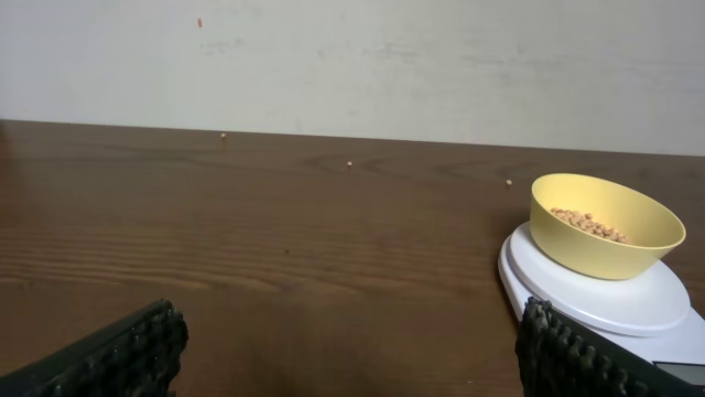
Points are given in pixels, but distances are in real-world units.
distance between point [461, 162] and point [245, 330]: 0.411 m
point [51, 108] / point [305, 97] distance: 0.418 m
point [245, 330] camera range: 0.283 m
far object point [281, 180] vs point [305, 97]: point [305, 97]
